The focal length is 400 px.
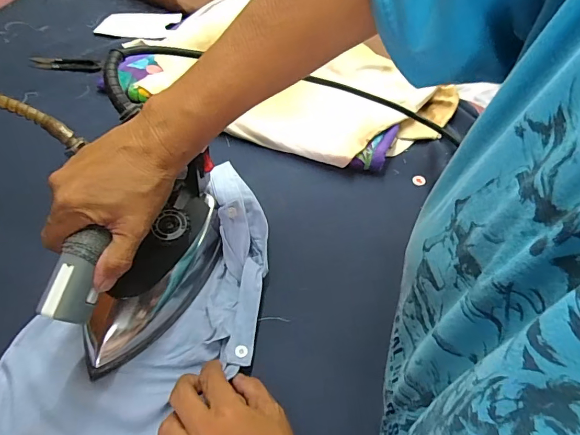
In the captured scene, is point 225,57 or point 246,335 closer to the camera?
point 225,57

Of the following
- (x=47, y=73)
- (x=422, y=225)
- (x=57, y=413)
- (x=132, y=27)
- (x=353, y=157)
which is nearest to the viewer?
(x=422, y=225)

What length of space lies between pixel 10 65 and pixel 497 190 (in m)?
0.652

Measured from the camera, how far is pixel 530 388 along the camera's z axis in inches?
5.59

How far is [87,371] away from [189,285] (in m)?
0.110

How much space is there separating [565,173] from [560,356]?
6.8cm

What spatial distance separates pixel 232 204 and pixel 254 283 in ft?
0.266

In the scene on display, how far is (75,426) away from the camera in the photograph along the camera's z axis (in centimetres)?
30.4

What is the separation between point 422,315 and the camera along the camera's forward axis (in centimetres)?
26.0

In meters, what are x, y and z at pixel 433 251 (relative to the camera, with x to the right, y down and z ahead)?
(0.086, 0.021, 0.239)

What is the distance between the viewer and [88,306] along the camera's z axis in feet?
0.892

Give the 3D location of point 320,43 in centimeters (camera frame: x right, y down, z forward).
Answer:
(2.1, -12.0, 27.3)

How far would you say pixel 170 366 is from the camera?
13.48 inches

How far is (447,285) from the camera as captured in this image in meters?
0.225

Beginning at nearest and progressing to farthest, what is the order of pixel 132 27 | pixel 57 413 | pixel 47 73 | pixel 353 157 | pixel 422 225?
pixel 422 225 < pixel 57 413 < pixel 353 157 < pixel 47 73 < pixel 132 27

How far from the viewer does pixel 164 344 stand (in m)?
0.354

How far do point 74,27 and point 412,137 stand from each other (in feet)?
1.839

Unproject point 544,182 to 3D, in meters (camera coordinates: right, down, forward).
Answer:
(0.103, -0.014, 0.160)

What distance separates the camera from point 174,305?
0.376m

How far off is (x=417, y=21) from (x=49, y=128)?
11.42 inches

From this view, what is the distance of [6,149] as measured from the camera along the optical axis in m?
0.432

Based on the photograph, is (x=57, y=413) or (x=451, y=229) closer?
(x=451, y=229)

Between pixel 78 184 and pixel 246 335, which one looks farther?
pixel 246 335
